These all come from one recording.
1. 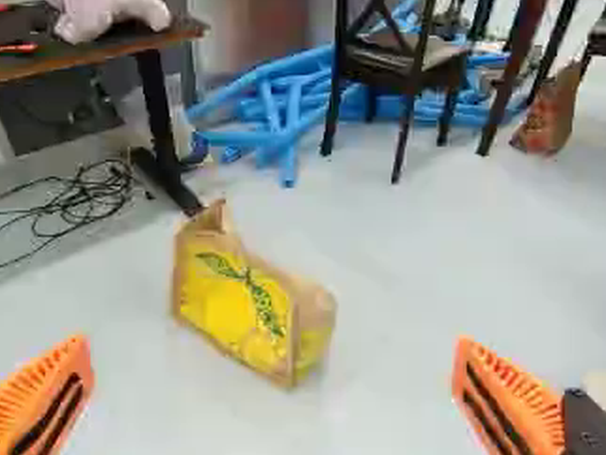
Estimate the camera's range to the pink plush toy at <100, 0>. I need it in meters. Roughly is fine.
1.2
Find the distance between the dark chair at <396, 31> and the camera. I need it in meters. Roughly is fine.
1.6
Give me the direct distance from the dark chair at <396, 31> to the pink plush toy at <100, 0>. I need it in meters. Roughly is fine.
1.0
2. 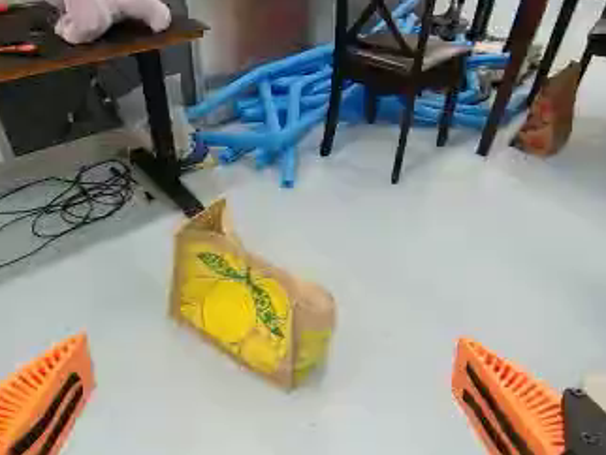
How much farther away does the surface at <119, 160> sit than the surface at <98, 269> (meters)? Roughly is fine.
0.5
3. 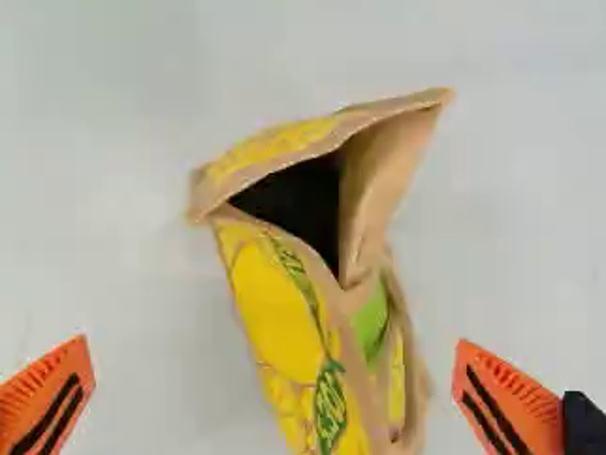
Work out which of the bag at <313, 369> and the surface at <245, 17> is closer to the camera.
bag at <313, 369>
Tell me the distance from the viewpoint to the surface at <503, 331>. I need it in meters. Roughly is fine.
0.7
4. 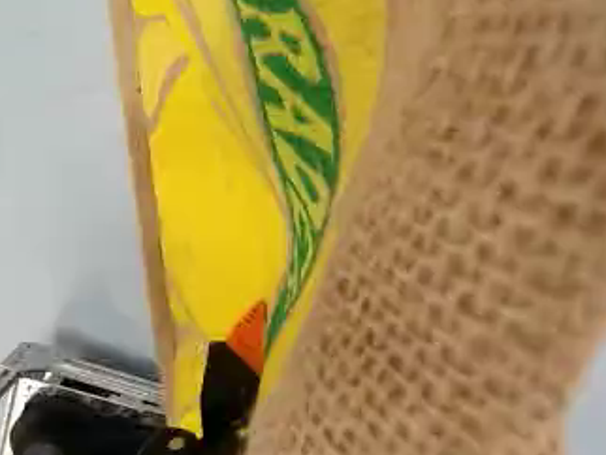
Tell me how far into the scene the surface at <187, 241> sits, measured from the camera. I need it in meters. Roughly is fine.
0.2
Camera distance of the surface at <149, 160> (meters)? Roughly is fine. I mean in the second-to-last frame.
0.6
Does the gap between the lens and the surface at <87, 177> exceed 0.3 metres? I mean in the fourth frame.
Yes
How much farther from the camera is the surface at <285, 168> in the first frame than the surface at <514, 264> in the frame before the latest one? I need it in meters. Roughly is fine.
1.2
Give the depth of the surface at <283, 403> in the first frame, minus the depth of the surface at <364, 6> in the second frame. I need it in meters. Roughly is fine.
-1.2
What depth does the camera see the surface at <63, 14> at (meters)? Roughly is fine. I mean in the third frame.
0.6
